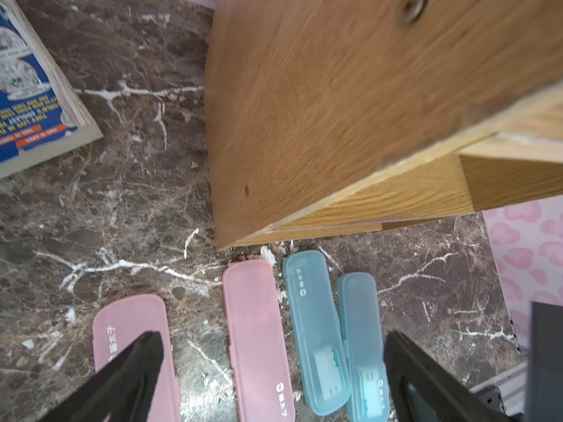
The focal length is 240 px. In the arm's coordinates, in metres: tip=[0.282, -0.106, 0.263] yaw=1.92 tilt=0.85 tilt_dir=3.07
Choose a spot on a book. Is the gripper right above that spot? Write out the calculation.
Book: pixel (16, 116)
Going straight down, the gripper lands at: (192, 302)
Gap right in the image ≈ -0.207 m
Gap up in the image ≈ 0.190 m
Image right, in the arm's axes = (cos(yaw), sin(yaw)) = (cos(1.92), sin(1.92)) = (-0.342, 0.940)
Image up, in the arm's axes = (-sin(yaw), cos(yaw)) = (-0.940, -0.342)
Move = gap right * image right + gap up * image up = -0.207 * (-0.342, 0.940) + 0.190 * (-0.940, -0.342) = (-0.108, -0.260) m
Goal = tip + move = (0.282, -0.106) + (-0.108, -0.260) = (0.174, -0.366) m
Length of the move = sqrt((-0.108)^2 + (-0.260)^2) = 0.282 m
Lined up (within 0.02 m)? 0.282 >= 0.02, so no
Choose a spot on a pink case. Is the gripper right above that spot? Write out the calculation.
Pink case: pixel (257, 350)
Going straight down, the gripper lands at: (192, 302)
Gap right in the image ≈ 0.088 m
Gap up in the image ≈ -0.061 m
Image right, in the arm's axes = (cos(yaw), sin(yaw)) = (cos(1.92), sin(1.92)) = (-0.342, 0.940)
Image up, in the arm's axes = (-sin(yaw), cos(yaw)) = (-0.940, -0.342)
Move = gap right * image right + gap up * image up = 0.088 * (-0.342, 0.940) + (-0.061) * (-0.940, -0.342) = (0.027, 0.104) m
Goal = tip + move = (0.282, -0.106) + (0.027, 0.104) = (0.309, -0.002) m
Length of the move = sqrt(0.027^2 + 0.104^2) = 0.107 m
Lined up (within 0.02 m)? 0.107 >= 0.02, so no
